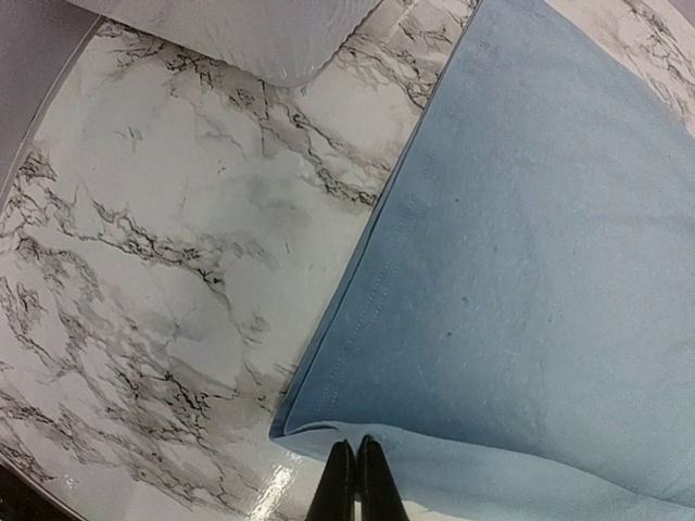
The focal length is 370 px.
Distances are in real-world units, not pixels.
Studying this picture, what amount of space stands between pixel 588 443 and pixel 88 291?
0.363 metres

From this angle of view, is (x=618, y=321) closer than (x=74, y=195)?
No

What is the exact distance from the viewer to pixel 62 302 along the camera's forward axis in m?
0.185

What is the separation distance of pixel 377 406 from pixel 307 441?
0.153 ft

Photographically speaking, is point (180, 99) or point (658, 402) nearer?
point (180, 99)

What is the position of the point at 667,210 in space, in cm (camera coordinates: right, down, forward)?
(25.7, -4.7, 22.2)

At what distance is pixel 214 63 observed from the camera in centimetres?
19.2

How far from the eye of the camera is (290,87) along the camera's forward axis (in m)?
0.196

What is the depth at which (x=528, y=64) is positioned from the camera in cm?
20.9

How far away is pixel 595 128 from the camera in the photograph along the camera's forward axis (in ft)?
0.704

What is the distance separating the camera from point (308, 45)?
167mm

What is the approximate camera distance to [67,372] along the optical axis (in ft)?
0.609

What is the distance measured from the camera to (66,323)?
18.6cm

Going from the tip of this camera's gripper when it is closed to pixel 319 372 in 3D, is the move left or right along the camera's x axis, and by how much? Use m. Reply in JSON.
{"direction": "left", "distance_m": 0.020}

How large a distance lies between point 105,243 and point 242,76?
131mm

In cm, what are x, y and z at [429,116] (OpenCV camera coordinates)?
(4.5, -9.0, 20.3)

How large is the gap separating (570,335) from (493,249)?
84 millimetres

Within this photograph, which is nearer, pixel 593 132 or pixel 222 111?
pixel 222 111

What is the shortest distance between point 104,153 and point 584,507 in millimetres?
431

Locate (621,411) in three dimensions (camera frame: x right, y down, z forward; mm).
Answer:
(209, 113, 219)

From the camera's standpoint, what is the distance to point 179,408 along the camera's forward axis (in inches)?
7.60

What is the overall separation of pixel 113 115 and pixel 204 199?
92 mm

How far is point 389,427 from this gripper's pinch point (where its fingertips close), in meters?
0.117

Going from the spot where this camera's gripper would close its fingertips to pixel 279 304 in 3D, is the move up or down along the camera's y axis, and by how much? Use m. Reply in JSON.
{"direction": "up", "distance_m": 0.033}

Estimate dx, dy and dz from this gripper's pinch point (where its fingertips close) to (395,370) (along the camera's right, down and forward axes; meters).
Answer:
(0.023, 0.006, 0.110)
